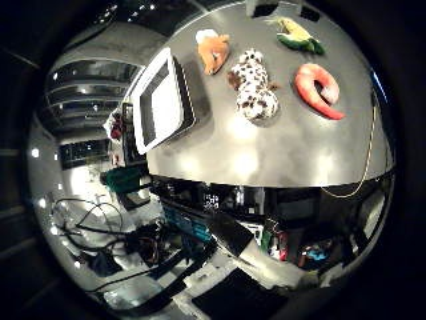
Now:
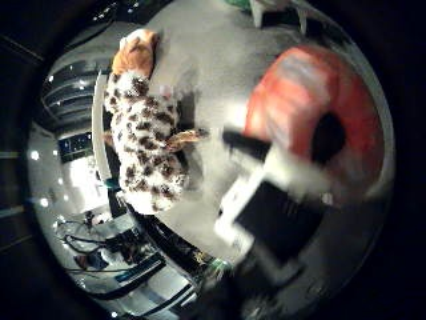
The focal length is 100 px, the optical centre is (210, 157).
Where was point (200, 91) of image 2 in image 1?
[272, 71]
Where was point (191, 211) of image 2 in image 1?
[270, 136]
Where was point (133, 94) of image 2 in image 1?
[259, 60]
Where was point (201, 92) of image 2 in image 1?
[273, 72]
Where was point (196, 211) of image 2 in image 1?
[275, 133]
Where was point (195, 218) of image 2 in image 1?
[273, 141]
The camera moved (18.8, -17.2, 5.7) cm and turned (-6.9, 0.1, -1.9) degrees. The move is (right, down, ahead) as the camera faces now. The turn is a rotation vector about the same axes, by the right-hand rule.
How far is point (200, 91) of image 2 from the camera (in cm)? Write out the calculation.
Same point in image 1: (272, 71)
Lens distortion: too large to triangulate
Depth ≈ 10.5 cm
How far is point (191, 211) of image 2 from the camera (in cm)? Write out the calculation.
Same point in image 1: (270, 136)
Lens distortion: too large to triangulate
Depth ≈ 16.5 cm
